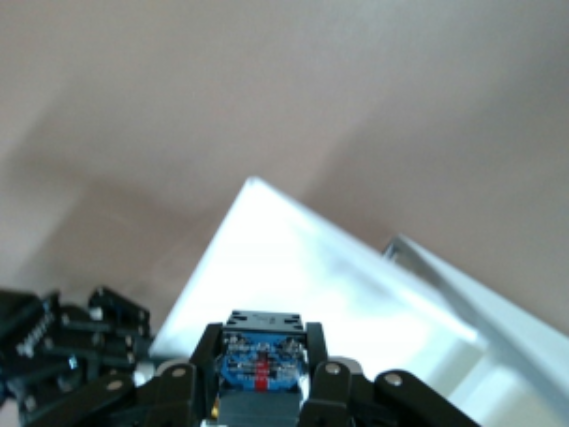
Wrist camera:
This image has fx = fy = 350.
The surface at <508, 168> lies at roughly 37.1 cm from the camera.
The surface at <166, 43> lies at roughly 36.2 cm from the camera.
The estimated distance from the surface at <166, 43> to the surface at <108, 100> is 9.0 cm.
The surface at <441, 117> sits 36.4 cm from the camera.
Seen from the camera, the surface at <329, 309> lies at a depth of 35.7 cm.
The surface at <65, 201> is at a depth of 40.6 cm.
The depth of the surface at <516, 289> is 40.0 cm.
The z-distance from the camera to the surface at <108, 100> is 37.8 cm.
